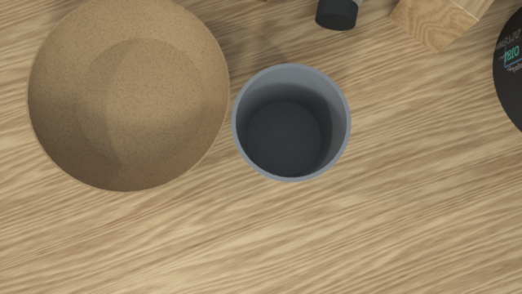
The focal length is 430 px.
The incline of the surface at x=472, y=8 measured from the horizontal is 1 degree.
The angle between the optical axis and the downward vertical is 6 degrees.
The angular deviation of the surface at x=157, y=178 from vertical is 34 degrees.
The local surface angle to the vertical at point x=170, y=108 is 90 degrees.
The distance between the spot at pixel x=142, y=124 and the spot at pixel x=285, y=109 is 11 cm.
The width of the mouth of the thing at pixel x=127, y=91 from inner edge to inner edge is 14 cm.
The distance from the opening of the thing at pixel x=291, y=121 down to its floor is 8 cm.
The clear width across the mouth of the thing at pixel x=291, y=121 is 7 cm.
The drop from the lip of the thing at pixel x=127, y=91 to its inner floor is 3 cm.
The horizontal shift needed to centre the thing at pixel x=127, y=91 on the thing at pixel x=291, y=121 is 11 cm.
